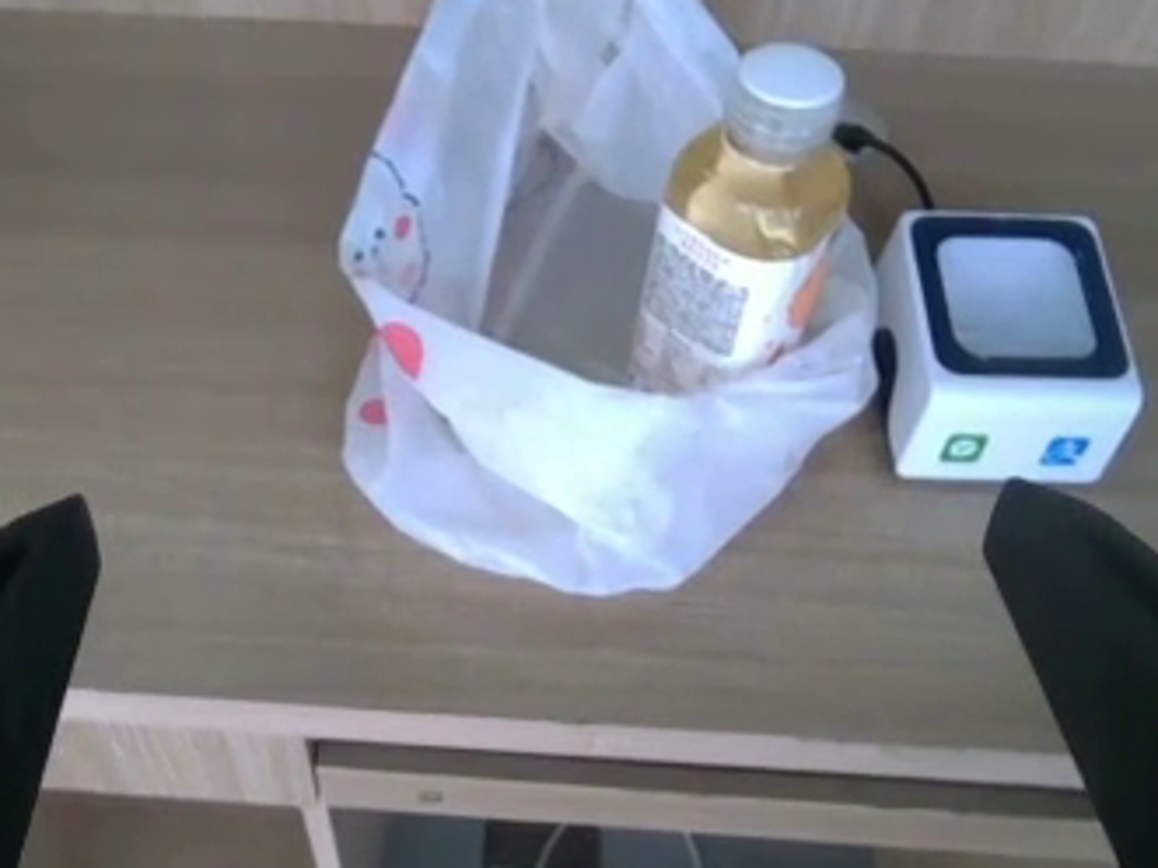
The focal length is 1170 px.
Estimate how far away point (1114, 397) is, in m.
0.475
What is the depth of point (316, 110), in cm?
66.4
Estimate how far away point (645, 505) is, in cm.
43.3
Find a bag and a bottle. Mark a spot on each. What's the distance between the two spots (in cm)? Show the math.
Bag: at (582, 484), depth ≈ 43.2 cm
Bottle: at (760, 173), depth ≈ 40.7 cm
Offset across the image ≈ 12.2 cm
Depth offset = 43.2 − 40.7 = 2.5 cm
Straight-line distance = √(offset across the image² + depth offset²) = √(12.2² + 2.5²) = 12.5 cm
